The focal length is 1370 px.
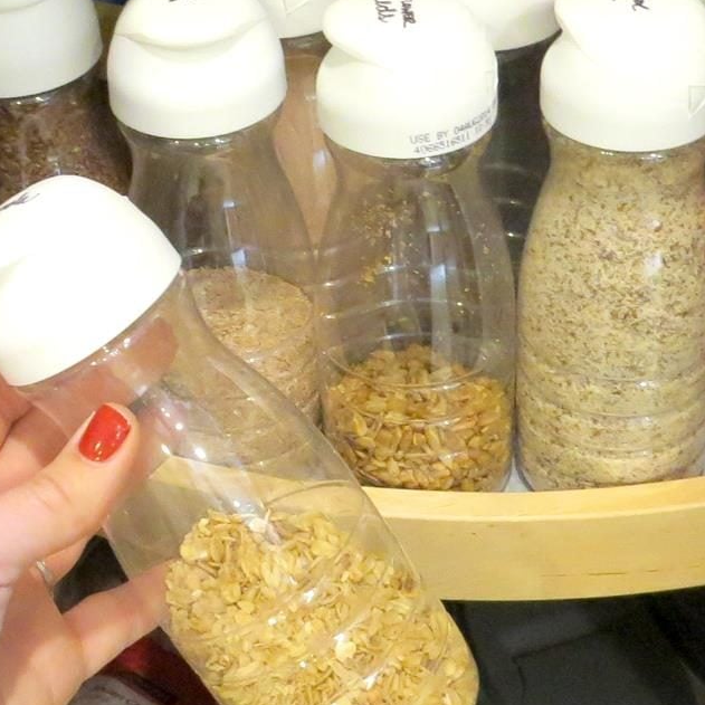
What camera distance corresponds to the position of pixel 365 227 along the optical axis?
0.62m

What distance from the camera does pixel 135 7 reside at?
0.53m

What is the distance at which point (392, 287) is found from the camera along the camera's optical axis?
0.63 meters

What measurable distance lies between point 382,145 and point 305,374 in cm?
14

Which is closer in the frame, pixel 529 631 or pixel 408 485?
pixel 408 485

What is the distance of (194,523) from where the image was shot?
0.57m

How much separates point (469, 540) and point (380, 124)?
173 millimetres

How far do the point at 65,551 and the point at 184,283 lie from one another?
190 millimetres

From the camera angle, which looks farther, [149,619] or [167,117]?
[149,619]

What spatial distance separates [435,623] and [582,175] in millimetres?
195

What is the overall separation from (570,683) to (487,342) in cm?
25

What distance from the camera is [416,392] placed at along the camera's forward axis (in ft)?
1.97

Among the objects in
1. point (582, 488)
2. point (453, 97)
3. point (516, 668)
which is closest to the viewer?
point (453, 97)

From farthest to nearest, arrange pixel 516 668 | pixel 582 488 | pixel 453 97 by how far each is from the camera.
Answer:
1. pixel 516 668
2. pixel 582 488
3. pixel 453 97

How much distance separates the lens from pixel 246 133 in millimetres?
548

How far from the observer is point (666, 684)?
753mm

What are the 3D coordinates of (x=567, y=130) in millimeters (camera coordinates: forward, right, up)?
(502, 79, 82)

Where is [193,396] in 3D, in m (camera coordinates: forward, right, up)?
(0.58, -0.07, -0.02)

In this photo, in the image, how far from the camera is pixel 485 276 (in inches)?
24.2

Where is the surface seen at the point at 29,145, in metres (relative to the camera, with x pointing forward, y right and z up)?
(0.63, -0.15, 0.09)

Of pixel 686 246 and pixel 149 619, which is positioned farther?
pixel 149 619

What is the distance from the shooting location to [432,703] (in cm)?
56

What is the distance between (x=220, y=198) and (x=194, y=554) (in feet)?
0.54
